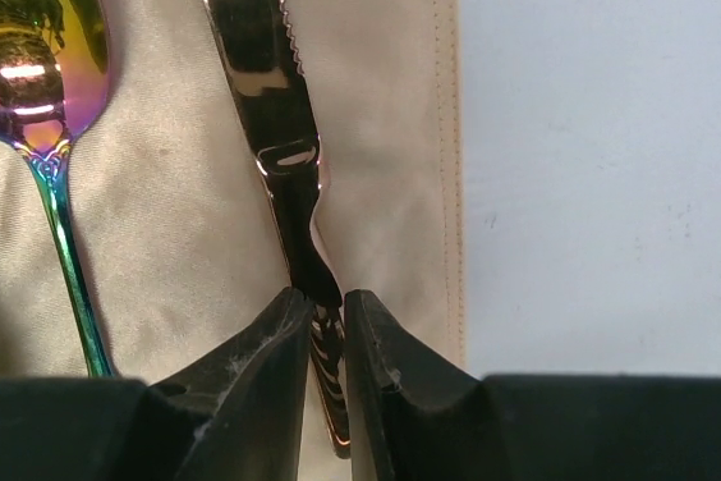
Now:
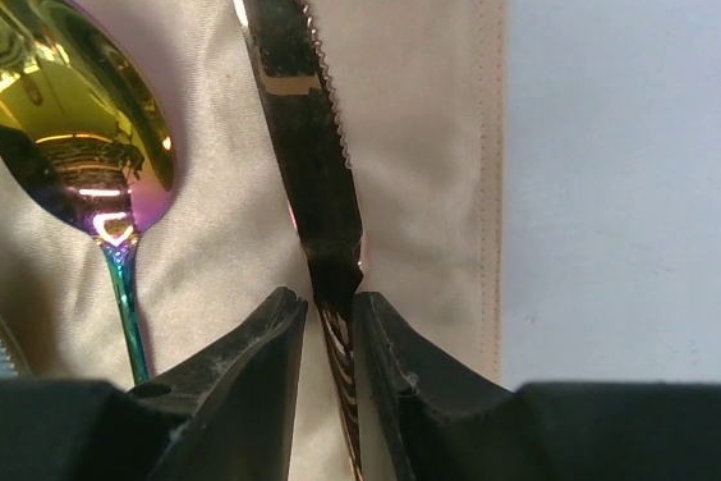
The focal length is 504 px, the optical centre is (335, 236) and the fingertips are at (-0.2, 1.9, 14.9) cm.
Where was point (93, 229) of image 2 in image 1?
[16, 139]
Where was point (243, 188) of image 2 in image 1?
[187, 88]
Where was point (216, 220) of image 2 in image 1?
[160, 124]
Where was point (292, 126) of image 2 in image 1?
[237, 26]
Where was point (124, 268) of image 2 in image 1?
[57, 186]
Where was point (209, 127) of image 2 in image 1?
[146, 16]
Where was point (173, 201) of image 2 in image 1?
[109, 103]
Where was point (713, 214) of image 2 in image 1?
[651, 106]
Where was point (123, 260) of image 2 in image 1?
[54, 177]
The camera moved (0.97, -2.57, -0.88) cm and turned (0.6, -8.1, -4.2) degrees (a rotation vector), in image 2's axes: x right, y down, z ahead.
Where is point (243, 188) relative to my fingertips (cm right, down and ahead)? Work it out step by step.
Same point in image 1: (187, 88)
Lens distortion: small
With the camera's turn undone = (187, 88) rotated by (-0.6, 8.1, 4.2) degrees = (273, 90)
Parallax in y = 90 - 188 = -98 px
Pixels from centre = 90 - 236 = -146 px
Depth = (focal length * move down - pixels from centre * move ahead) / parallax = (504 * (-2.57) - (-146) * (-0.88)) / (-98) = (-1295.28 - 128.48) / (-98) = -1423.76 / (-98) = 14.5 cm
Right of the camera = (x - centre x) * depth / focal length = (243 - 335) * 14.5 / 504 = -2.6 cm
Down from the camera = (y - centre y) * depth / focal length = (188 - 236) * 14.5 / 504 = -1.4 cm
From the fingertips = (right, down, depth) - fingertips = (-2.6, -1.4, 14.5) - (-0.2, 1.9, 14.9) = (-2.4, -3.3, -0.4) cm
Between the fingers? no
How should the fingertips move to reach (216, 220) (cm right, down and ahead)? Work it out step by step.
Same point in image 1: (160, 124)
Lens distortion: small
With the camera's turn undone = (160, 124) rotated by (-0.6, 8.1, 4.2) degrees = (245, 124)
Parallax in y = 124 - 220 = -96 px
Pixels from centre = 124 - 236 = -112 px
Depth = (focal length * move down - pixels from centre * move ahead) / parallax = (504 * (-2.57) - (-112) * (-0.88)) / (-96) = (-1295.28 - 98.56) / (-96) = -1393.84 / (-96) = 14.5 cm
Right of the camera = (x - centre x) * depth / focal length = (216 - 335) * 14.5 / 504 = -3.4 cm
Down from the camera = (y - centre y) * depth / focal length = (220 - 236) * 14.5 / 504 = -0.5 cm
From the fingertips = (right, down, depth) - fingertips = (-3.4, -0.5, 14.5) - (-0.2, 1.9, 14.9) = (-3.2, -2.4, -0.4) cm
Between the fingers? no
